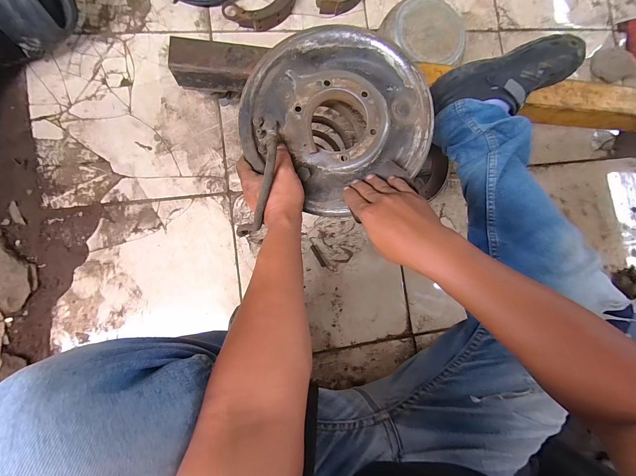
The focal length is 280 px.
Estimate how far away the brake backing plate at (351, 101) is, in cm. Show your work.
Endpoints: (238, 120), (434, 120)
Actual size ≈ 27.7 cm
Apparent size = 434 − 238 = 196 px
Depth = focal length × actual size / apparent size = 280 × 27.7 / 196 = 39.6 cm
